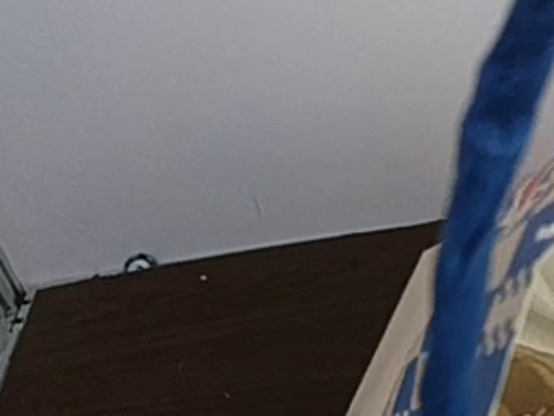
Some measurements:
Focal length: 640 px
- What is the true 3D distance from point 42,74 to point 216,250, in centimeters?
= 26.0
- depth check: point 396,269 beyond point 216,250? Reply YES or NO.
= NO
- From point 86,59, how far is point 396,269, in centimeters?
= 35.3
- Give the depth of point 86,59 relative to the camera. I need it in centimeters.
= 57.5
- Give the depth of point 42,74 relative to the camera. I need it in centimeters.
= 58.4
